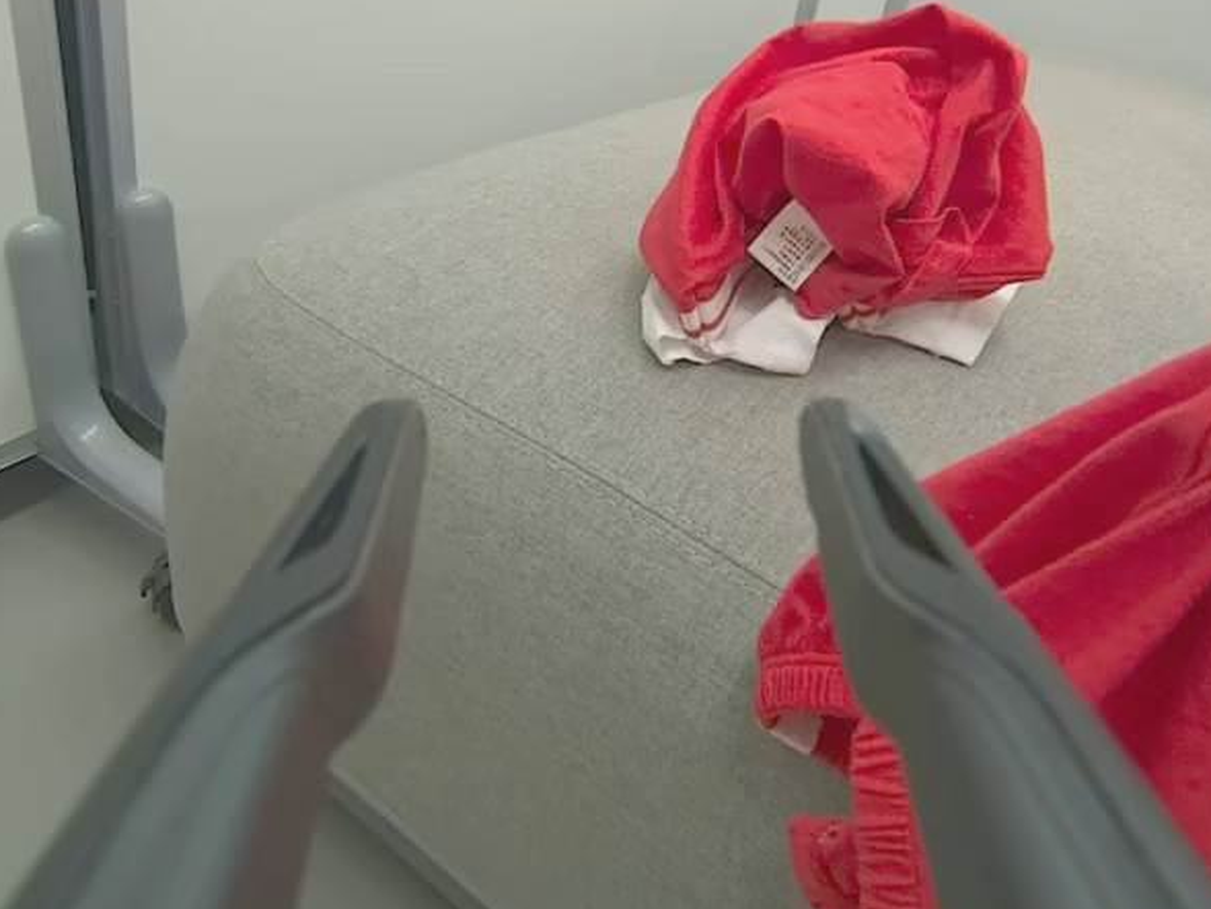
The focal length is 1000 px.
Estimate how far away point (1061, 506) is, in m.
0.183
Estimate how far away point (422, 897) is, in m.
0.556
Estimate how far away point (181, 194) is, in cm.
74.4
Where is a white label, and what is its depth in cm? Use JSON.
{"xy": [786, 247], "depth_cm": 38.8}
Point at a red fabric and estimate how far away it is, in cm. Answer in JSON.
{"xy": [860, 124], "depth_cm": 35.5}
